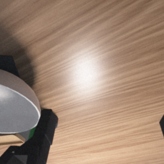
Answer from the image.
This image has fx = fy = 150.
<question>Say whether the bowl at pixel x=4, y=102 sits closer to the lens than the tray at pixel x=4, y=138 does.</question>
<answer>Yes.</answer>
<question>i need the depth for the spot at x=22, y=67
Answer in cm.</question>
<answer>29.9 centimeters.</answer>
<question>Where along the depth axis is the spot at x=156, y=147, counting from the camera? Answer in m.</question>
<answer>0.619 meters.</answer>
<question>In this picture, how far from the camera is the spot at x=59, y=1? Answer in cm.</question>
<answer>20.9 centimeters.</answer>
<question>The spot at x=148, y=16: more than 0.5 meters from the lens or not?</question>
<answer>No.</answer>
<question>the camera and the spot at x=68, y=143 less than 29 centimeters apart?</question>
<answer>No.</answer>
